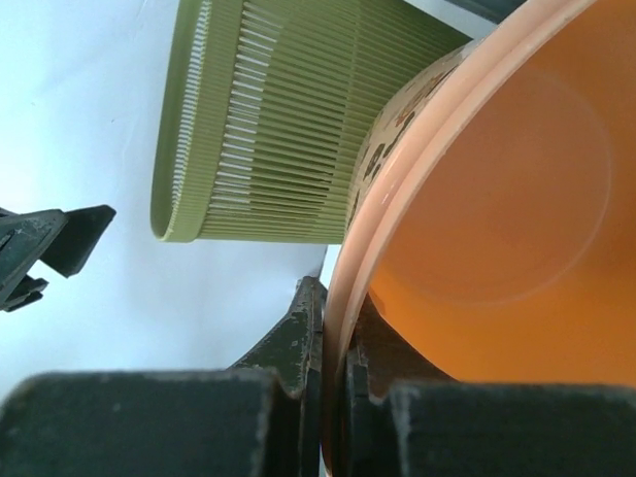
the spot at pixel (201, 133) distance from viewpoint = 11.2 inches
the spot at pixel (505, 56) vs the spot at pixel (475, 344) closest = the spot at pixel (505, 56)
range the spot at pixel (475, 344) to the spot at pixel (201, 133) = 8.1 inches
